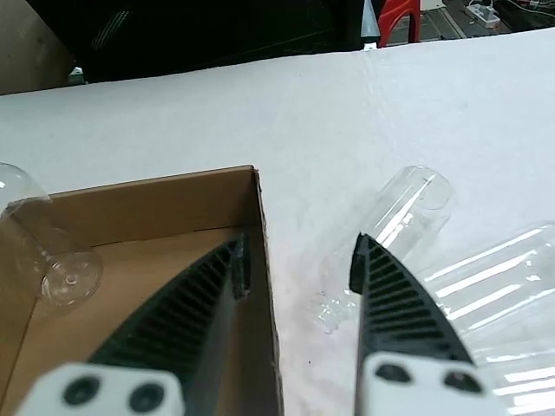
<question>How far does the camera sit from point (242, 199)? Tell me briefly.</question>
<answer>25.7 centimeters or so.</answer>
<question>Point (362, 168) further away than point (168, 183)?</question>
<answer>yes</answer>
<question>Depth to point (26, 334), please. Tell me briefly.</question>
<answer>24.3 centimeters, roughly.</answer>
